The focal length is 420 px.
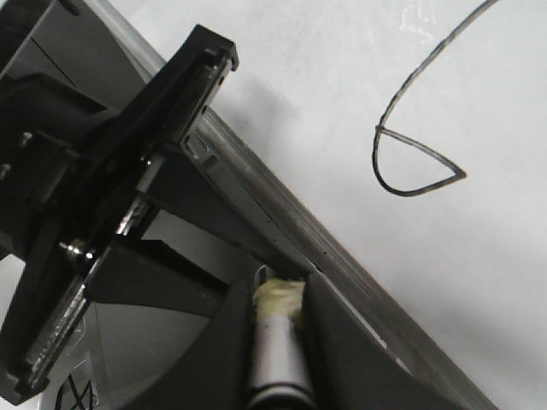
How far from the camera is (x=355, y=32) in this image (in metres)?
0.205

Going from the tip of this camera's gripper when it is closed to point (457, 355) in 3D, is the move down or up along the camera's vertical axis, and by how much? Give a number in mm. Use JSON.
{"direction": "down", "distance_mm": 42}

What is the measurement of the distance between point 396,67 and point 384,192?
0.059 metres

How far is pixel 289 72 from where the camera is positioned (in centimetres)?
23.7

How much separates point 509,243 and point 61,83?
0.185m

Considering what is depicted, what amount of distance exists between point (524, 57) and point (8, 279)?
0.435 metres

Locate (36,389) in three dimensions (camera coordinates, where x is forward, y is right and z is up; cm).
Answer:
(15.7, -9.0, -7.2)

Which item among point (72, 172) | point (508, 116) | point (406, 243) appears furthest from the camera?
point (406, 243)

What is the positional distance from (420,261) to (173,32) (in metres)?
0.237

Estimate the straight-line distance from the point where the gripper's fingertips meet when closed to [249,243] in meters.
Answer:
0.030

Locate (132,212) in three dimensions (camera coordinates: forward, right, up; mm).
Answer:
(153, -53, -6)

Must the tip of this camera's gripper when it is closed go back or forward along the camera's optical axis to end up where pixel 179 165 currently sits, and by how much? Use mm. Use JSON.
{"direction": "forward", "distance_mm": 35}

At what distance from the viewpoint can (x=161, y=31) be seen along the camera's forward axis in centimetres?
32.3

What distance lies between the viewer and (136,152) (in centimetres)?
15.8

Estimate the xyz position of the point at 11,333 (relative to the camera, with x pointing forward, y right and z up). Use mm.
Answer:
(146, -92, -48)

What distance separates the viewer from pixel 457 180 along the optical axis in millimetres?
183

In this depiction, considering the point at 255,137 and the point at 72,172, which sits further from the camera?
the point at 255,137

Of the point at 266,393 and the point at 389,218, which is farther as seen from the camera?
the point at 389,218

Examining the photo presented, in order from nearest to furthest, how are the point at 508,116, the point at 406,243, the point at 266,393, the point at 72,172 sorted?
1. the point at 266,393
2. the point at 72,172
3. the point at 508,116
4. the point at 406,243

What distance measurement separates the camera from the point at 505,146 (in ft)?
0.552

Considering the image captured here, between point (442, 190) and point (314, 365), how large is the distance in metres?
0.130

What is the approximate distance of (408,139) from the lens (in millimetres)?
193

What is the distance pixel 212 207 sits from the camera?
146 millimetres

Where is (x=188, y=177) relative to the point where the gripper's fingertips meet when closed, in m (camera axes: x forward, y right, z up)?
(0.033, -0.033, 0.039)

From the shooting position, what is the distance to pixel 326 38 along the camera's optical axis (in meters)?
0.217

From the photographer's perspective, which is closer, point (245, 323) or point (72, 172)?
point (245, 323)

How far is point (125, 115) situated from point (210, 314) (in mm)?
79
